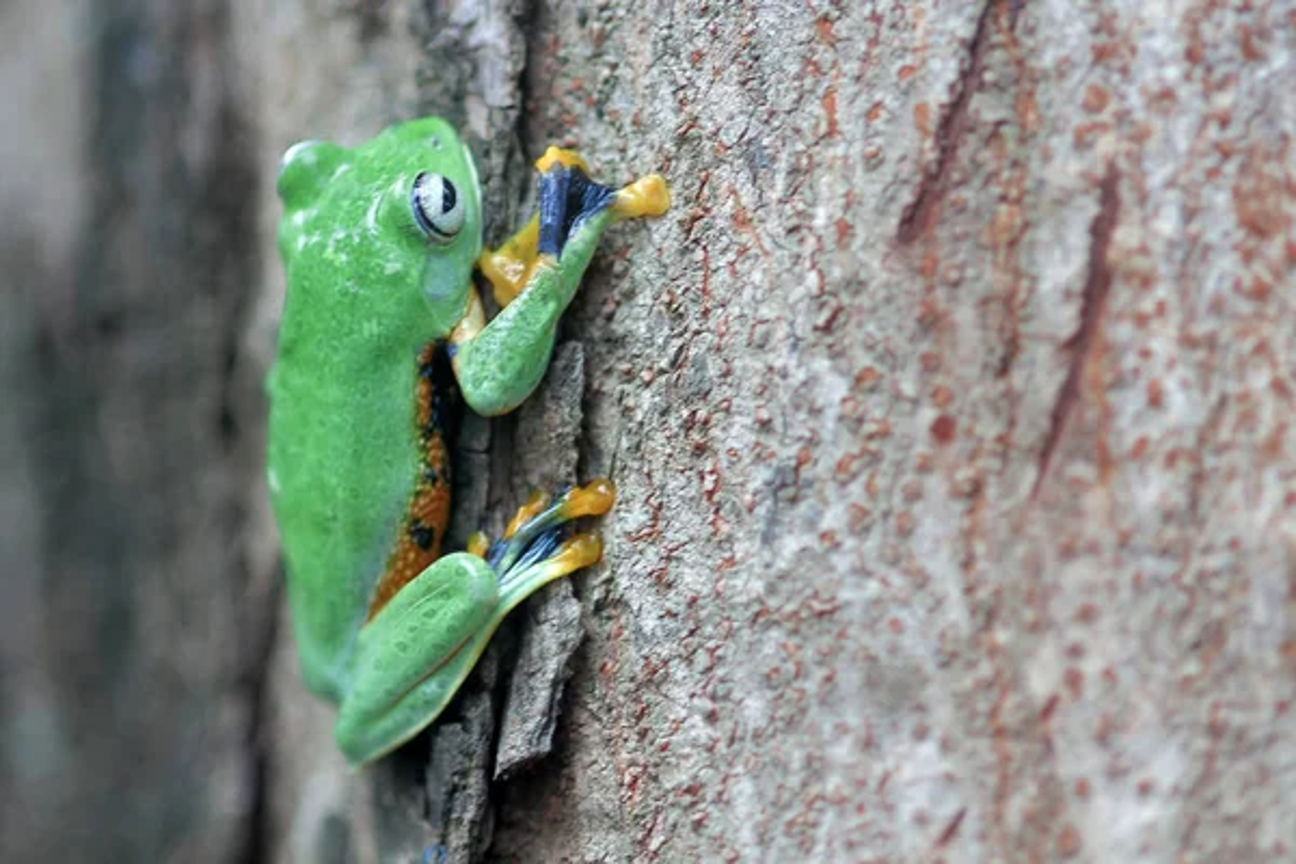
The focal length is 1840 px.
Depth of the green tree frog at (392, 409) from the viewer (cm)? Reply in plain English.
The distance from the camera to the green tree frog at (392, 409) is 19.4 centimeters.

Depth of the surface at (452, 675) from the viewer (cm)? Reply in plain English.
The distance from the camera to the surface at (452, 675) is 18.6 centimeters.

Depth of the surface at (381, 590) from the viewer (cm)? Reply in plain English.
The distance from the camera to the surface at (381, 590) is 19.8 centimeters.

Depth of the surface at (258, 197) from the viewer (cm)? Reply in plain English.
The distance from the camera to the surface at (258, 197) is 25.4 centimeters.

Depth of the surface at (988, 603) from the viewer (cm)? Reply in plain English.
The distance from the camera to the surface at (988, 603) is 15.0 centimeters.

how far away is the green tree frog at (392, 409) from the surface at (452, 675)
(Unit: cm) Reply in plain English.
The Euclidean distance from the surface at (452, 675) to the green tree frog at (392, 409) measures 2.9 centimeters.

